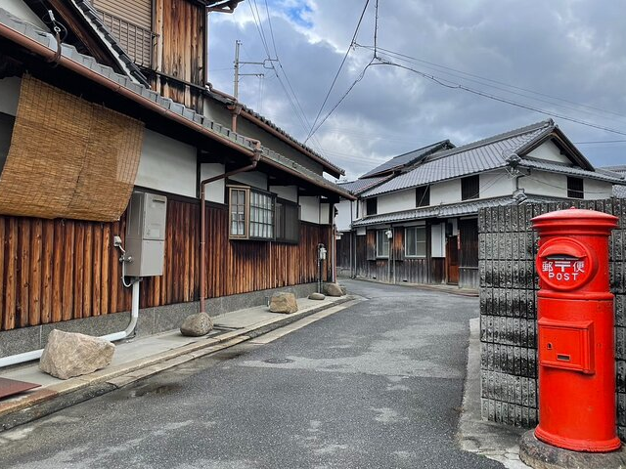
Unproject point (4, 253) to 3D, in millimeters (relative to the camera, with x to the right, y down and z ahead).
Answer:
(-3158, 195, 4639)

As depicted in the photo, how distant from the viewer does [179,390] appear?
4.51 metres

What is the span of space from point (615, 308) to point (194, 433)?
3152mm

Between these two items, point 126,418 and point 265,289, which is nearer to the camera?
point 126,418

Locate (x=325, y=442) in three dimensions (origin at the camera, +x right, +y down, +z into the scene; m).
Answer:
(0.09, 1.51, 3.28)

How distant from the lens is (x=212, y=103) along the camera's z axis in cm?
975

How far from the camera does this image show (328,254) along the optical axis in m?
14.1

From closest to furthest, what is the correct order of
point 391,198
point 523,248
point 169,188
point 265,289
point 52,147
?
1. point 523,248
2. point 52,147
3. point 169,188
4. point 265,289
5. point 391,198

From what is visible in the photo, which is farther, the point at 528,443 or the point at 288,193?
the point at 288,193

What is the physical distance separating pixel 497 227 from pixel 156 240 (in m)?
4.74

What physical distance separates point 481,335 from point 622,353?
927mm

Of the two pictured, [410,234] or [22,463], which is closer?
[22,463]

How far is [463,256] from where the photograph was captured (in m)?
17.3

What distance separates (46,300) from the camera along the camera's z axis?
5123 mm

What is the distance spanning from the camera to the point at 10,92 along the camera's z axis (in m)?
4.69

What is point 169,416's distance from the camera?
3779mm

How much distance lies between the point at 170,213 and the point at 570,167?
18.4 m

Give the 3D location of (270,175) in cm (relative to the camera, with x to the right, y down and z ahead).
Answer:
(-99, -137, 1050)

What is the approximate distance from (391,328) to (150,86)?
6.29 metres

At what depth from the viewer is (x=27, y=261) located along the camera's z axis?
4909mm

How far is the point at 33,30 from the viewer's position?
383cm

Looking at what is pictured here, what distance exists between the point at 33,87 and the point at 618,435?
5798 millimetres

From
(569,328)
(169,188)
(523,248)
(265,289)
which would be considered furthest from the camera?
(265,289)
